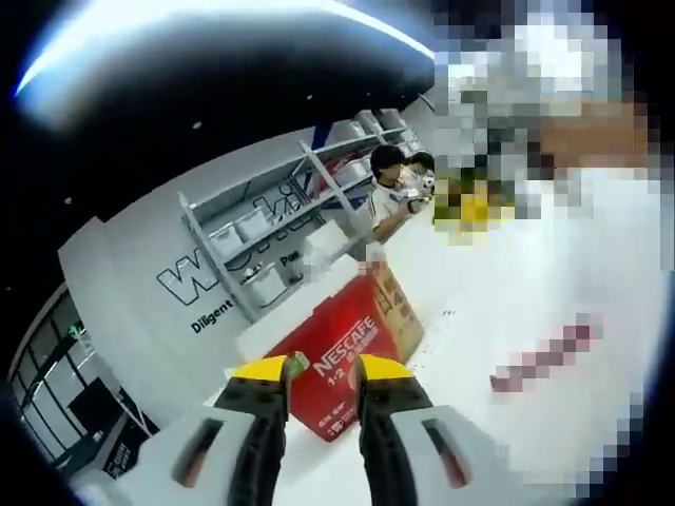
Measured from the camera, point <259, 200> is 2.6 meters away.
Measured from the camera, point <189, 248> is 2.0 meters away.
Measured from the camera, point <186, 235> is 2.0 meters away.
